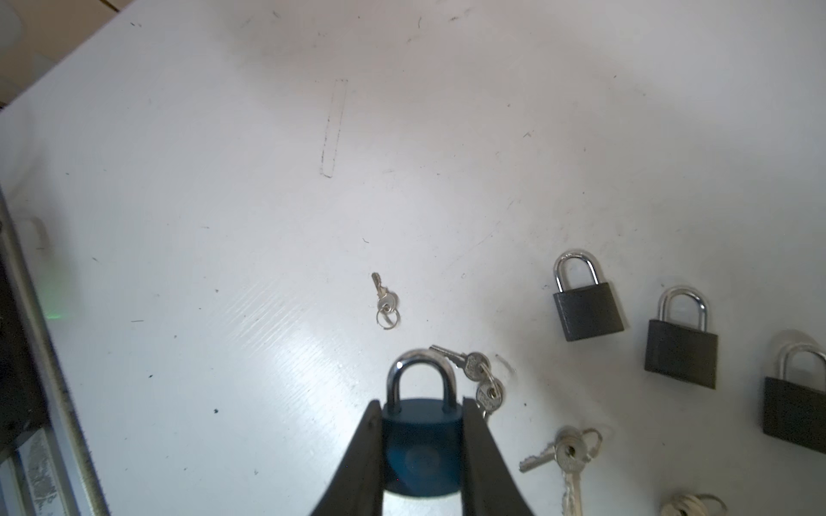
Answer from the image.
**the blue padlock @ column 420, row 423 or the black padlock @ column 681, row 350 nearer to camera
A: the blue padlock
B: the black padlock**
A: the blue padlock

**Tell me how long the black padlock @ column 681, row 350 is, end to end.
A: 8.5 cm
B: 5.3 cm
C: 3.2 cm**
B: 5.3 cm

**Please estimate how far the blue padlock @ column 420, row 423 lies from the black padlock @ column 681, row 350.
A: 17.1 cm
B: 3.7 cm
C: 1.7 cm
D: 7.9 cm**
A: 17.1 cm

